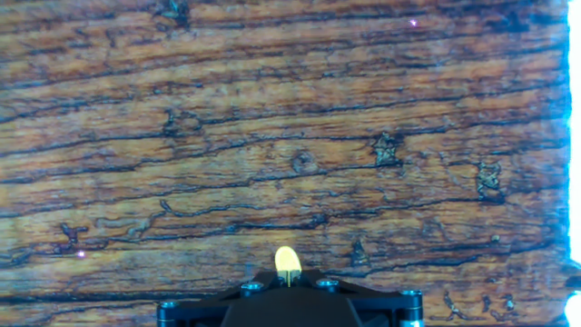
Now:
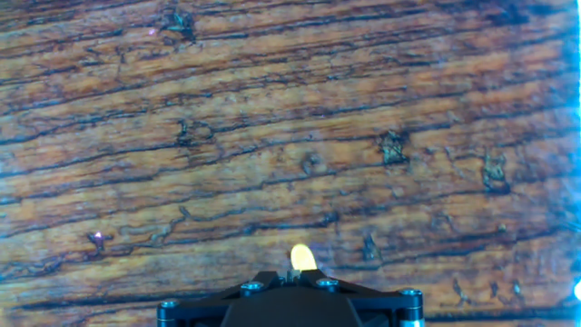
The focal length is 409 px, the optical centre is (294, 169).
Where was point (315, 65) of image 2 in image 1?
[311, 61]
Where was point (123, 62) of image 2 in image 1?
[112, 46]
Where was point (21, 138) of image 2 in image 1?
[0, 119]
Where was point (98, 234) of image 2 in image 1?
[72, 226]
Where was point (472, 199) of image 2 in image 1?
[465, 207]
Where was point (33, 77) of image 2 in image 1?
[17, 56]
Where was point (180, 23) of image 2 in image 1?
[174, 9]
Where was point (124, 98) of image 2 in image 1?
[111, 83]
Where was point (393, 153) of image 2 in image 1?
[386, 155]
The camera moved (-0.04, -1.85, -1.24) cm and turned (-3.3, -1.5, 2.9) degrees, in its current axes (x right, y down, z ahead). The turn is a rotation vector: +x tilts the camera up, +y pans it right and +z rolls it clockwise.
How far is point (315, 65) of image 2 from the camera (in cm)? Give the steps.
Same point in image 1: (311, 61)
Lens distortion: small
With the camera's turn undone = (311, 61) rotated by (3.3, 1.5, -2.9) degrees = (316, 34)
Shift in y = 34 - 65 = -31 px
Pixels from centre = 34 - 169 = -135 px
Depth = (focal length * move down - pixels from centre * move ahead) / shift = (409 * (-1.85) - (-135) * (-1.24)) / (-31) = (-756.65 - 167.4) / (-31) = -924.05 / (-31) = 29.8 cm
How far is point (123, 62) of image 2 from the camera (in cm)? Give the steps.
Same point in image 1: (112, 46)
Lens distortion: small
With the camera's turn undone = (112, 46) rotated by (3.3, 1.5, -2.9) degrees = (115, 31)
Shift in y = 31 - 62 = -31 px
Pixels from centre = 31 - 169 = -138 px
Depth = (focal length * move down - pixels from centre * move ahead) / shift = (409 * (-1.85) - (-138) * (-1.24)) / (-31) = (-756.65 - 171.12) / (-31) = -927.77 / (-31) = 29.9 cm
